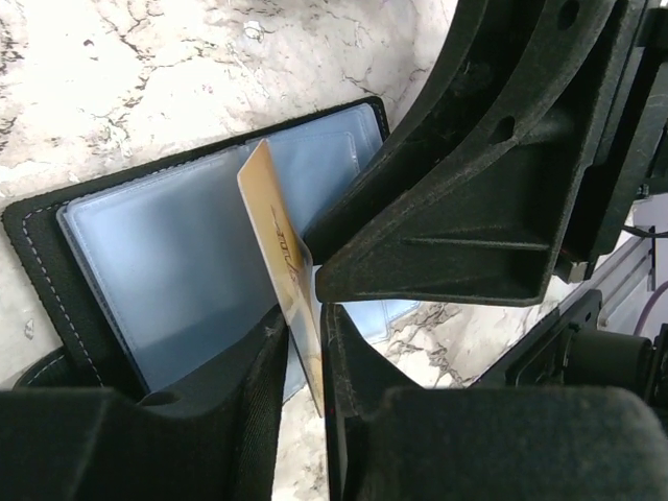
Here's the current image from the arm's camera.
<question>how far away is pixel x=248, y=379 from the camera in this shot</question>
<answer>8.3 cm</answer>
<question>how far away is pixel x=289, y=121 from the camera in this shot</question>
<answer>18.2 cm</answer>
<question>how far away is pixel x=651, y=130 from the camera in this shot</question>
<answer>13.7 cm</answer>
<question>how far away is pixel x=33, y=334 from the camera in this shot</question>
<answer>12.5 cm</answer>
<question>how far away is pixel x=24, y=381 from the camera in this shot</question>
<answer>12.1 cm</answer>
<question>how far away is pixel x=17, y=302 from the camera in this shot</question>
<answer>12.2 cm</answer>
